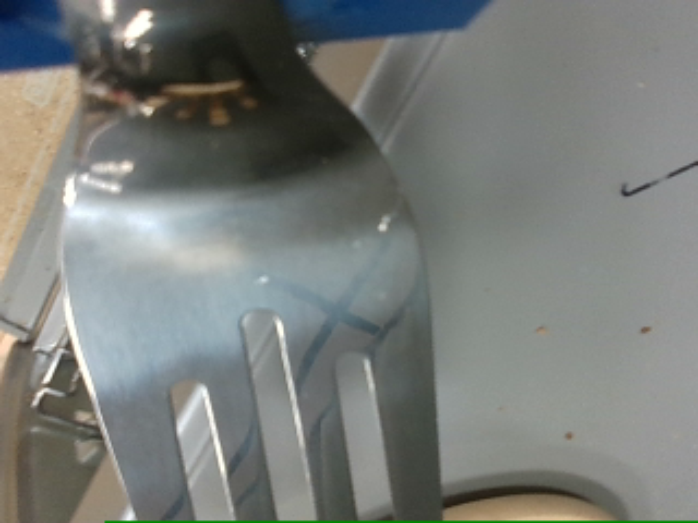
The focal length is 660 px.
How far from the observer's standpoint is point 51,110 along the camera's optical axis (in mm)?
357

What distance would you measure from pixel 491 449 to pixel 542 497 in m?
0.020

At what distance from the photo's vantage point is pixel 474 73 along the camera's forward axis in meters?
0.141

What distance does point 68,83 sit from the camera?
353mm

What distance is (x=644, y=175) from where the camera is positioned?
0.161 metres

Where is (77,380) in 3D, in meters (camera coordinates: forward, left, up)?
(0.290, 0.122, -0.052)

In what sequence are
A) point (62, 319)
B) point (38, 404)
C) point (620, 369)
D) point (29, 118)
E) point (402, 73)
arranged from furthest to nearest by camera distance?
1. point (29, 118)
2. point (62, 319)
3. point (38, 404)
4. point (620, 369)
5. point (402, 73)

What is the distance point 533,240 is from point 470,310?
0.023 metres

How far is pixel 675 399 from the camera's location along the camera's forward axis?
0.198 meters

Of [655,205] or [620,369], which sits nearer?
[655,205]

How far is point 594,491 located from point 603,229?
3.62 inches

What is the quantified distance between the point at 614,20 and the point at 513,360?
0.086 metres

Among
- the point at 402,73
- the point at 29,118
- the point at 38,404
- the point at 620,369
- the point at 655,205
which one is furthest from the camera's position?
the point at 29,118

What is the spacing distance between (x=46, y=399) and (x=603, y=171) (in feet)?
0.794

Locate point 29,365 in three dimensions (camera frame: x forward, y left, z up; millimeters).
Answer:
(316, 155, -50)

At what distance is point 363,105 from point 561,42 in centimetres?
4.5

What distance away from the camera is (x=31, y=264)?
0.322m

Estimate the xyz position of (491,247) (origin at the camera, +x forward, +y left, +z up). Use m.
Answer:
(0.161, -0.032, 0.003)

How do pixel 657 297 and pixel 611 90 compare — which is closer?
pixel 611 90

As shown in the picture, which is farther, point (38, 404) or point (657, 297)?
point (38, 404)

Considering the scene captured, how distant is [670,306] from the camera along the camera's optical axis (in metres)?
0.181

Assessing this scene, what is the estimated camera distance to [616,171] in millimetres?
159

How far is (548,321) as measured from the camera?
17.5 cm
